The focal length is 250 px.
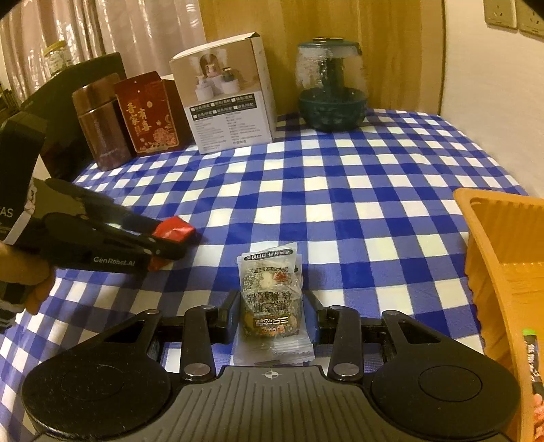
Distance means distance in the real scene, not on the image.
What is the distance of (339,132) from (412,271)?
294 mm

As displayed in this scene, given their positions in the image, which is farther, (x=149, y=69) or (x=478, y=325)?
(x=149, y=69)

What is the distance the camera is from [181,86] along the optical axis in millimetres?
338

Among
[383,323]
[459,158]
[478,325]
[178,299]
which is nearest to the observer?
[383,323]

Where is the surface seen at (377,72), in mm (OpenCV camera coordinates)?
(222, -336, 416)

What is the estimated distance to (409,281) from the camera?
18.8cm

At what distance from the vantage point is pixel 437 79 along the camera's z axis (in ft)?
1.303

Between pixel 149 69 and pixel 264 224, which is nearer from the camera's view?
pixel 264 224

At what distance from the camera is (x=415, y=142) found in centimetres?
35.7

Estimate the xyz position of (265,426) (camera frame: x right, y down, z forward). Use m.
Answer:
(-0.001, 0.038, 0.040)

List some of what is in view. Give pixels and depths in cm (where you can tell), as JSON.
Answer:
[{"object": "orange basket", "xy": [493, 258]}, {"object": "packet", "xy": [172, 231], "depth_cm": 24.3}, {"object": "brown tin", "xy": [100, 122], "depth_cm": 38.5}, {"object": "small snack stick", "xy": [532, 360]}, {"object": "red gift box", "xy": [147, 114], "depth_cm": 39.5}, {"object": "white product box", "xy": [227, 99], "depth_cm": 35.1}]

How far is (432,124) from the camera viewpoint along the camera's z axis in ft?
1.341

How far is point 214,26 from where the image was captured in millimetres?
360

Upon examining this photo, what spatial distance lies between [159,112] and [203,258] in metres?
0.320

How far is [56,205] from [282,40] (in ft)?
1.522

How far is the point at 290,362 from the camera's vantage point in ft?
0.408

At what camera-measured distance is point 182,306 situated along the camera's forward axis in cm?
20.4

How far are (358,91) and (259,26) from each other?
23.0cm
